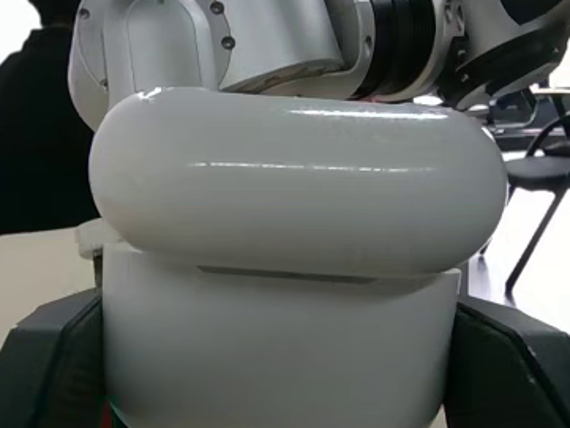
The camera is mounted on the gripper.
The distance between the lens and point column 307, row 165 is 3.0 in.
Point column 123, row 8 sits 8.6 in from the camera.
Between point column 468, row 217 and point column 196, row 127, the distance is 1.4 in.
